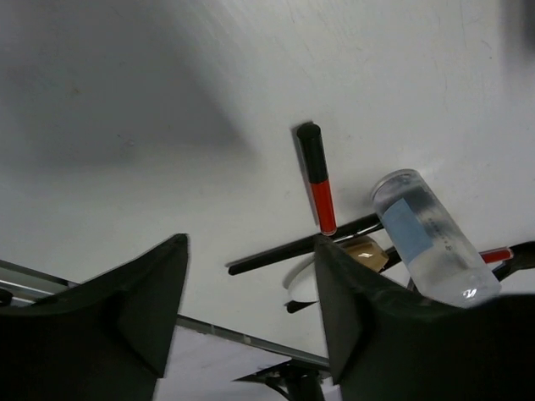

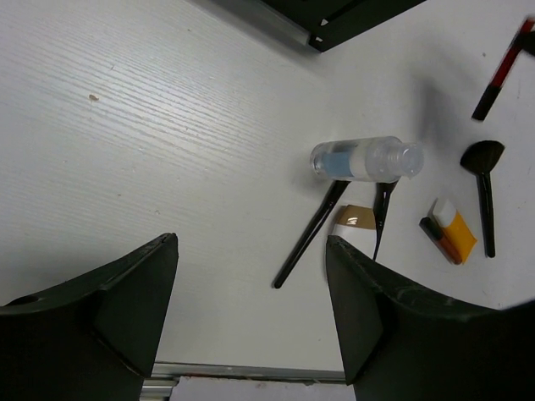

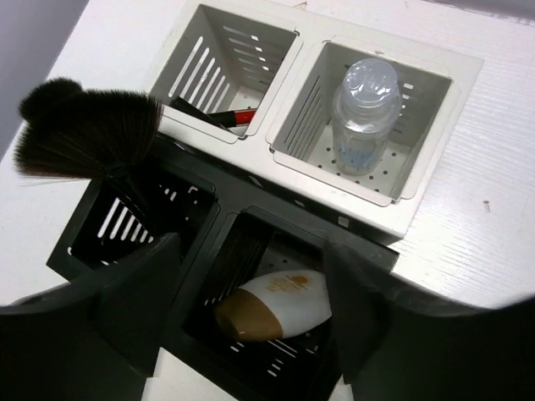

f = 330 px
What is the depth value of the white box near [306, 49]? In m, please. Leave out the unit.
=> 0.200
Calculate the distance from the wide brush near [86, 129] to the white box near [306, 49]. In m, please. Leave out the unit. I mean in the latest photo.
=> 0.132
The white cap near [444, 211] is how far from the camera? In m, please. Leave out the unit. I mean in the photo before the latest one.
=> 0.449
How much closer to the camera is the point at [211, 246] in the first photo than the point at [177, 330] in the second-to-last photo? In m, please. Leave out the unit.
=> 0.054
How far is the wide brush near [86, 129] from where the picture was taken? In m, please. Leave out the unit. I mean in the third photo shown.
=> 0.163
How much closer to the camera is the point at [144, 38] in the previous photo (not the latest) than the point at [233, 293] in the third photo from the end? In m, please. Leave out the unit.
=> 0.046
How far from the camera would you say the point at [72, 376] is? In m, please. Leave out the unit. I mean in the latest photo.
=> 0.067
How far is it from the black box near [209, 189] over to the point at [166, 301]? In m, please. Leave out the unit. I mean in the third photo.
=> 0.083
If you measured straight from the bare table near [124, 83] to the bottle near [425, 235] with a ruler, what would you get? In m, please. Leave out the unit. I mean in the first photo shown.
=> 0.186
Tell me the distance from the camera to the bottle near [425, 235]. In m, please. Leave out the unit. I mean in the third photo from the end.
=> 0.205
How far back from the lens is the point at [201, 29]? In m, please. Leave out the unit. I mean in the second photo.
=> 0.296
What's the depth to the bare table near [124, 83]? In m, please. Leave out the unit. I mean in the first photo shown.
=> 0.146
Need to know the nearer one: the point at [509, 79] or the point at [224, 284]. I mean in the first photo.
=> point at [509, 79]
